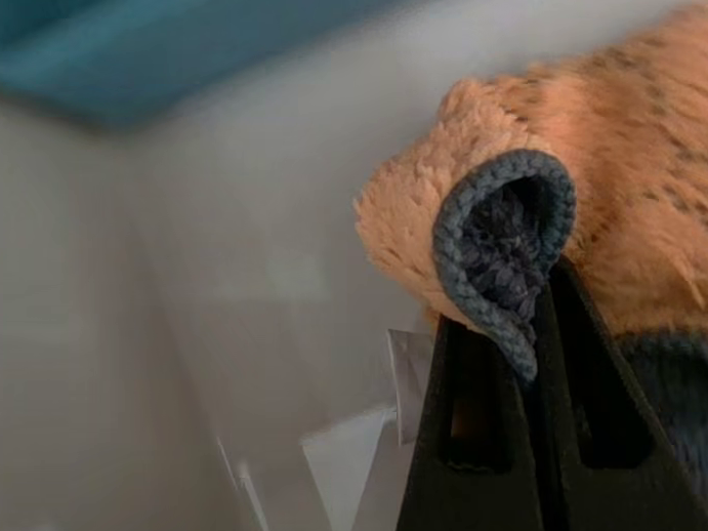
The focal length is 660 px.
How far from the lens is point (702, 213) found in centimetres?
14.5

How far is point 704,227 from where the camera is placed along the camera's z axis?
0.143m

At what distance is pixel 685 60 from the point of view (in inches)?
6.32

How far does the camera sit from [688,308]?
137 mm

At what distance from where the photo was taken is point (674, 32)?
6.61 inches

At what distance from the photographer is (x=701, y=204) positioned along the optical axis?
14.5 centimetres
